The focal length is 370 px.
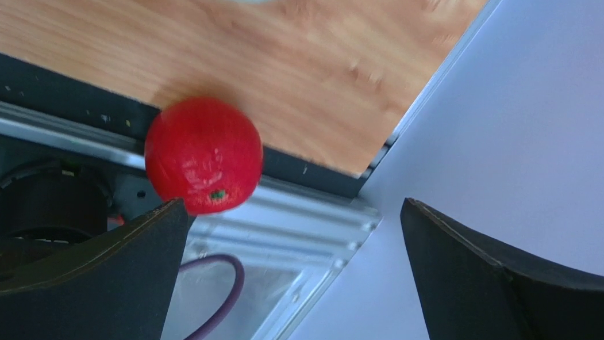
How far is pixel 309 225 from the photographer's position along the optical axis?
1.273 feet

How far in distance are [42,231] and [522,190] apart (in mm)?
332

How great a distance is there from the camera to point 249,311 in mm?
434

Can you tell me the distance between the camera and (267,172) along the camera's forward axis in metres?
0.337

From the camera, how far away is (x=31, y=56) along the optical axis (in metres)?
0.203

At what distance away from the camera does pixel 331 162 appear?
0.350 metres

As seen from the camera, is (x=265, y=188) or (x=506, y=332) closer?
(x=506, y=332)

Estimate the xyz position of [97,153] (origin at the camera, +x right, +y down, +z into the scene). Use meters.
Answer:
(-0.139, -0.011, 0.249)

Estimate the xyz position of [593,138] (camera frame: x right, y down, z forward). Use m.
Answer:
(0.218, -0.023, 0.277)

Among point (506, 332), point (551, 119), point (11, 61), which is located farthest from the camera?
point (551, 119)

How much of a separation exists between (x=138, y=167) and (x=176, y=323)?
0.685 feet

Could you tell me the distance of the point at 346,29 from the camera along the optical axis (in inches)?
10.70

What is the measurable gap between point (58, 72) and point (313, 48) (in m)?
0.166

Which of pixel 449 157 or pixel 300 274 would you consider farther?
pixel 300 274

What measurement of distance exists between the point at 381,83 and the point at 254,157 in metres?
0.138

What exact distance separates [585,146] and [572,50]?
0.081 meters

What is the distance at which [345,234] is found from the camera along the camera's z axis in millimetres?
421

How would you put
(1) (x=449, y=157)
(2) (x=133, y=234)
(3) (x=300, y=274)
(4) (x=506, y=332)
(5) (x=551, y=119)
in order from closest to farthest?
(4) (x=506, y=332) → (2) (x=133, y=234) → (5) (x=551, y=119) → (1) (x=449, y=157) → (3) (x=300, y=274)

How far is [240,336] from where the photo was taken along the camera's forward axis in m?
0.458

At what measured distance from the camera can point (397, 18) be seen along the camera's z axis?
0.284 m

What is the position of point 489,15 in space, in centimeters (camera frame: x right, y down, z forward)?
(17.7, -14.5, 34.5)

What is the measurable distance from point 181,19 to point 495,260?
215mm

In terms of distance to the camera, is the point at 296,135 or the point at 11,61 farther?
the point at 296,135
